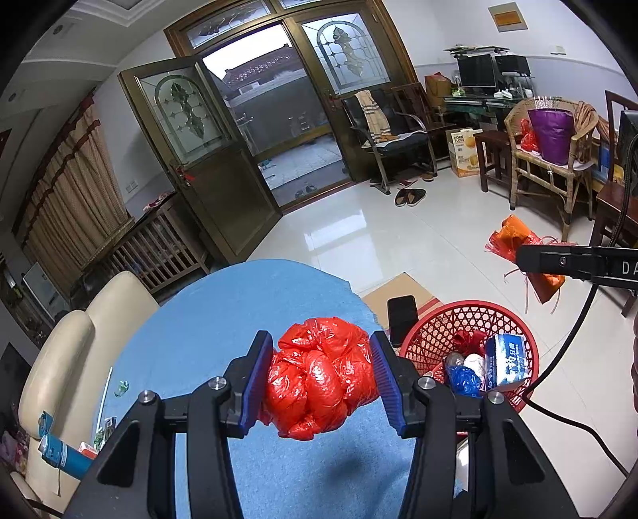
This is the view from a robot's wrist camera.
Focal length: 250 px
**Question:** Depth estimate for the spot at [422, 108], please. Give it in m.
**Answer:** 2.07 m

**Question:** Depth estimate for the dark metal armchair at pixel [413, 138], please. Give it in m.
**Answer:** 1.78 m

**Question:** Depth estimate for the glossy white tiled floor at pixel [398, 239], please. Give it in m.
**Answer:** 1.57 m

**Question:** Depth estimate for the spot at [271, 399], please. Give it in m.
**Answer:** 0.10 m

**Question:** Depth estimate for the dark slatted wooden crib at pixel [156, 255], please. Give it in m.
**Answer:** 1.95 m

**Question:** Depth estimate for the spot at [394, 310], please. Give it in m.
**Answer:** 0.60 m

